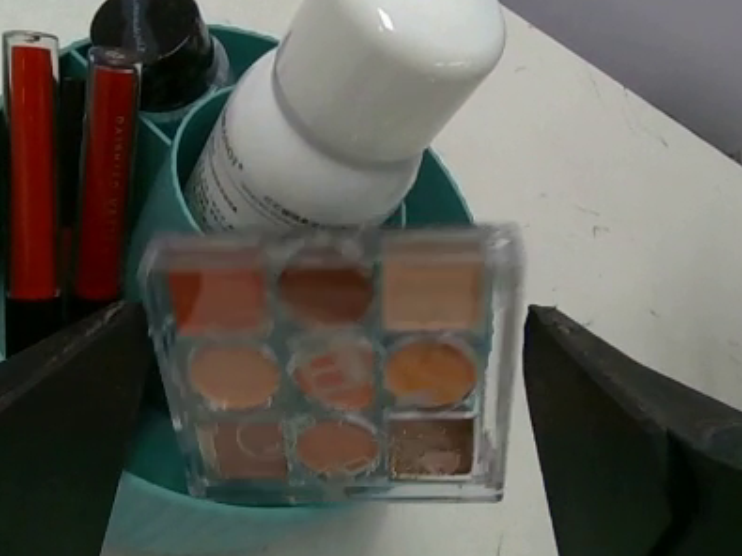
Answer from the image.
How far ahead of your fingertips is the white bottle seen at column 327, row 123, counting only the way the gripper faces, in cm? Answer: Around 2.1 centimetres to go.
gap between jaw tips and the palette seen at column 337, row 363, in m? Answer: Estimated at 0.013 metres.
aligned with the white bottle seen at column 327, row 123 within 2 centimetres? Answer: No.
